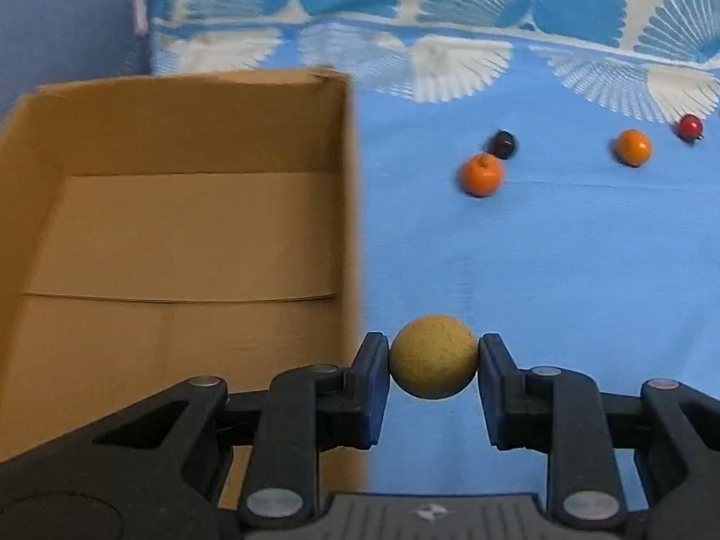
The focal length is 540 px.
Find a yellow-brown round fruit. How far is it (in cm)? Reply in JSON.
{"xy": [432, 351], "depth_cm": 13.4}
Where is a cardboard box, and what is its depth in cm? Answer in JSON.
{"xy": [146, 233], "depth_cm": 39.5}
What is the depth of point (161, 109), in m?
0.389
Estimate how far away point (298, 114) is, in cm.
40.9
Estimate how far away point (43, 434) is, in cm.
27.2
